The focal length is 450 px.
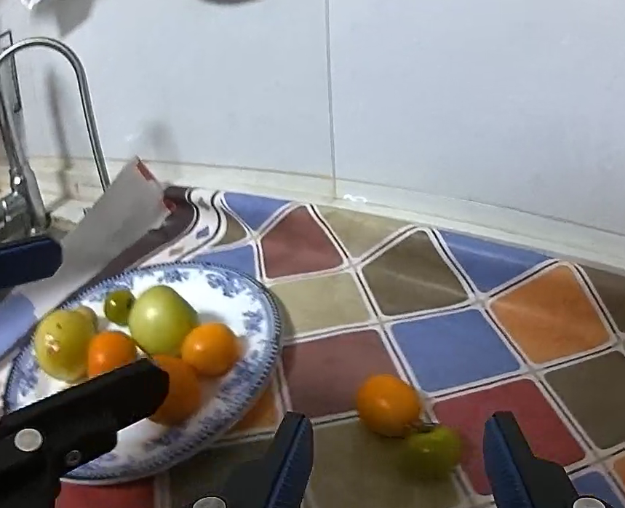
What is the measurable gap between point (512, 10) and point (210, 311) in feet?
1.004

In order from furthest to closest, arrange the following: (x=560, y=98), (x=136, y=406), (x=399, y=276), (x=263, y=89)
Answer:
(x=263, y=89)
(x=399, y=276)
(x=560, y=98)
(x=136, y=406)

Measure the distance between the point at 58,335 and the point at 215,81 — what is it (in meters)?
0.275

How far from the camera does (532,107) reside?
10.73 inches

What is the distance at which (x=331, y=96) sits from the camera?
358 mm

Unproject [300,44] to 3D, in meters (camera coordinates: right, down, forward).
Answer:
(-0.016, -0.176, 0.349)

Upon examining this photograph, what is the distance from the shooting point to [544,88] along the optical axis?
0.858 ft

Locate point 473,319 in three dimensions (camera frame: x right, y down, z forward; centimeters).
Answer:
(11.4, 4.7, 30.3)

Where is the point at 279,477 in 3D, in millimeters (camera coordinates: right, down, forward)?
(-9, 47, 87)

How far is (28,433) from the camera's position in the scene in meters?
0.084

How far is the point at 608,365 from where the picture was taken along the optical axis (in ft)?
0.799

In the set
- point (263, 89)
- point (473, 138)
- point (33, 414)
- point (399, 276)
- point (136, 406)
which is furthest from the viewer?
point (263, 89)

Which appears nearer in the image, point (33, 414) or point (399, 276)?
point (33, 414)

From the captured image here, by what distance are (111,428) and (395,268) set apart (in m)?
0.279

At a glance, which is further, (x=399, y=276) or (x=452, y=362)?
(x=399, y=276)

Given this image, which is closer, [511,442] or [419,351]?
[511,442]

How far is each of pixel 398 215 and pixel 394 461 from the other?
20.4 centimetres

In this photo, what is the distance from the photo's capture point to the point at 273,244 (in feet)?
1.372

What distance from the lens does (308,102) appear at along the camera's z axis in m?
0.373

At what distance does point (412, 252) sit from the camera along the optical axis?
13.41 inches

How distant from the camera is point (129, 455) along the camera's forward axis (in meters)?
0.220

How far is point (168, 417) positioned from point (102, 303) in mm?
166

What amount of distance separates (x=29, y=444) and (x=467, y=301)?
30.0 cm
